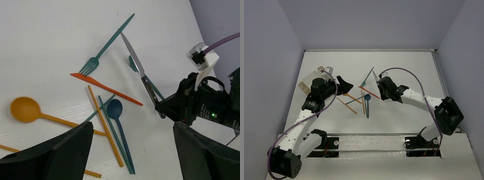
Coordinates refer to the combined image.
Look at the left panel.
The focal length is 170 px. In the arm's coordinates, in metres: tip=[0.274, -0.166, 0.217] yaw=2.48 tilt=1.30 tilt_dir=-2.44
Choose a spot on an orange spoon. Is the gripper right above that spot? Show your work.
Orange spoon: pixel (26, 110)
Going straight down, the gripper lands at: (67, 145)
Error right in the picture ≈ -0.074 m
Error up in the picture ≈ 0.050 m
Picture right, in the arm's axes = (cos(yaw), sin(yaw)) = (cos(2.48), sin(2.48)) = (-0.789, 0.614)
Picture up, in the arm's axes = (-sin(yaw), cos(yaw)) = (-0.614, -0.789)
Move = error right × picture right + error up × picture up = -0.074 × (-0.789, 0.614) + 0.050 × (-0.614, -0.789) = (0.028, -0.085) m
New position = tip + move = (0.274, -0.166) + (0.028, -0.085) = (0.302, -0.251) m
Distance to move = √(0.028² + (-0.085)²) = 0.089 m
Lined up (within 0.02 m)? 0.089 ≥ 0.02, so no
